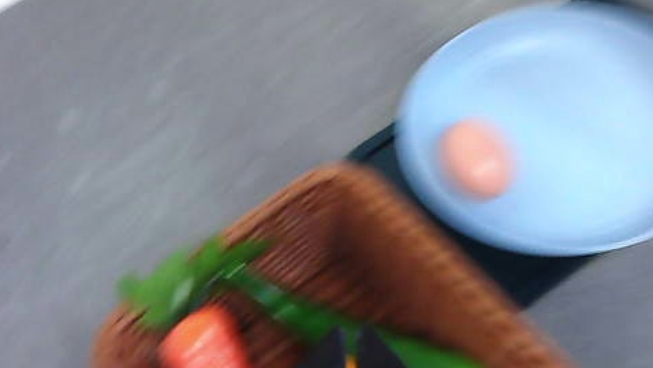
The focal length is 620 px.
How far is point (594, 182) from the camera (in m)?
0.419
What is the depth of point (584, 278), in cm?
39.3
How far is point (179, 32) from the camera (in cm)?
58.3
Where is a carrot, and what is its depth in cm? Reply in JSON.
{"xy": [202, 356], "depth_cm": 33.8}
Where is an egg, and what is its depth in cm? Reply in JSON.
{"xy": [473, 151], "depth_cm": 40.6}
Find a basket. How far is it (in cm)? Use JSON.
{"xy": [355, 248], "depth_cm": 40.6}
